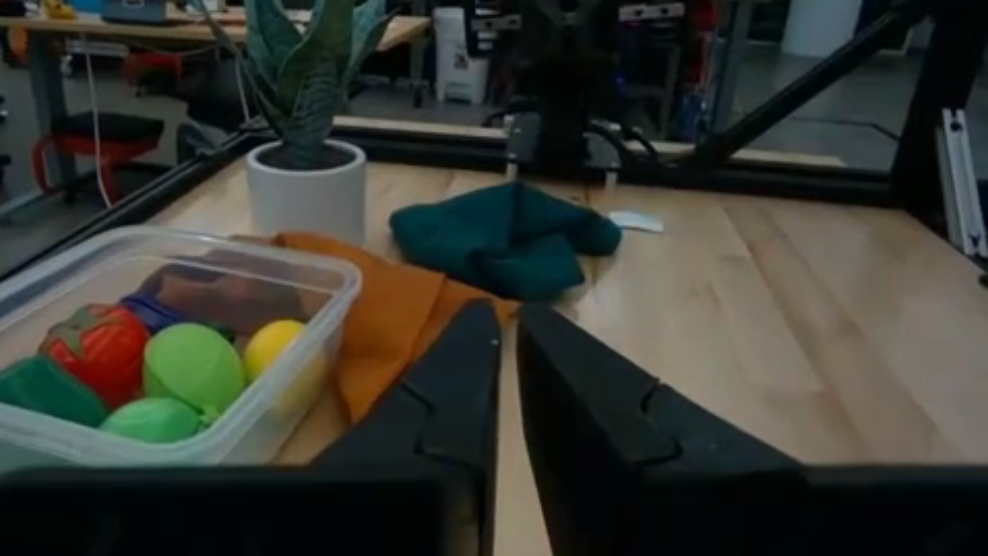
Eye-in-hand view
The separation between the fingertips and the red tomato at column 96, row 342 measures 30 cm.
